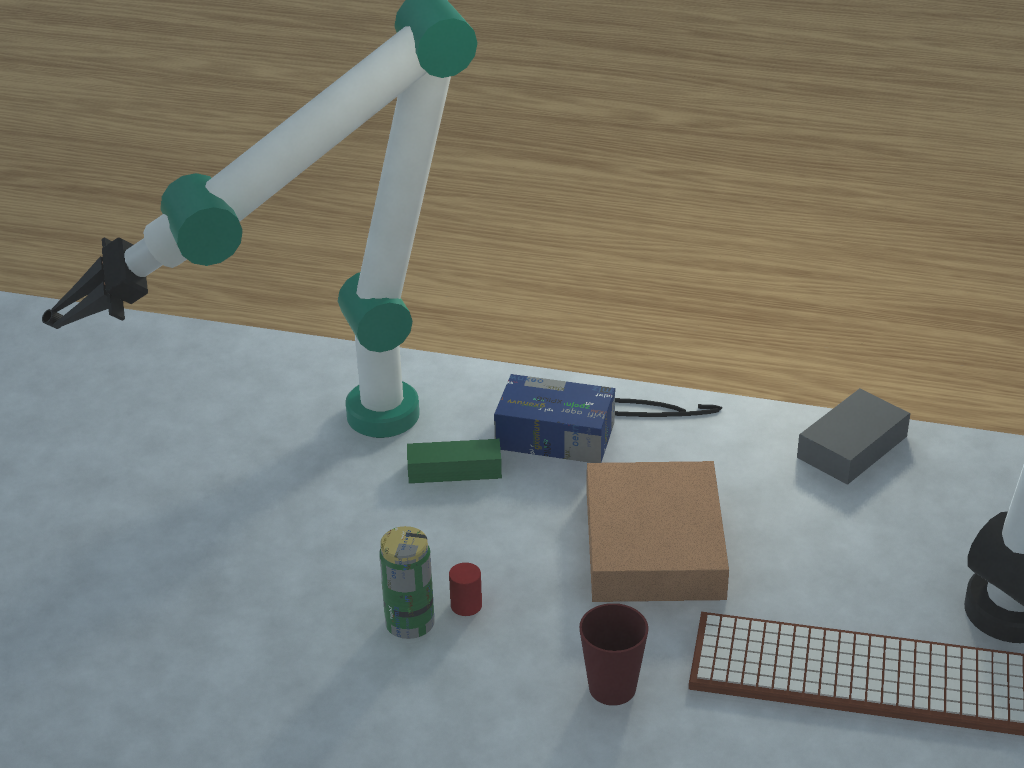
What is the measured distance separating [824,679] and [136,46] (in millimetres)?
3469

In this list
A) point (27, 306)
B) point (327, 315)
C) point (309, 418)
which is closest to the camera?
point (309, 418)

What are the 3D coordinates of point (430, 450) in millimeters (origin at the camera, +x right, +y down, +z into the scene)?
(-117, 95, 2551)

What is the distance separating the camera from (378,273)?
2492 mm

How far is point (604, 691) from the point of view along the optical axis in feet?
7.176

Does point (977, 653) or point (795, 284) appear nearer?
point (977, 653)

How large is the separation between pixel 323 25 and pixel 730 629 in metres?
3.276

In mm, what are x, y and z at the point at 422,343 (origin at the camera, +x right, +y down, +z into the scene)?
(-196, -88, 3884)

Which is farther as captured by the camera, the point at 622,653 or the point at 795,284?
the point at 795,284

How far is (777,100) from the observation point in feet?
15.532

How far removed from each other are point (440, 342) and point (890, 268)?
41.69 inches

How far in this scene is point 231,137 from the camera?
4632 millimetres

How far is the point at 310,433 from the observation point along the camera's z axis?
2646 millimetres

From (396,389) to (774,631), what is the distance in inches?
26.96

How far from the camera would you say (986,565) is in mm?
2254

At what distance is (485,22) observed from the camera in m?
5.143

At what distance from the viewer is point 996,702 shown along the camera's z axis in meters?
2.173

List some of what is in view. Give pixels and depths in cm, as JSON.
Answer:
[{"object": "cup", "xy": [613, 651], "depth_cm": 213.1}, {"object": "box", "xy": [853, 436], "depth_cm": 254.5}]
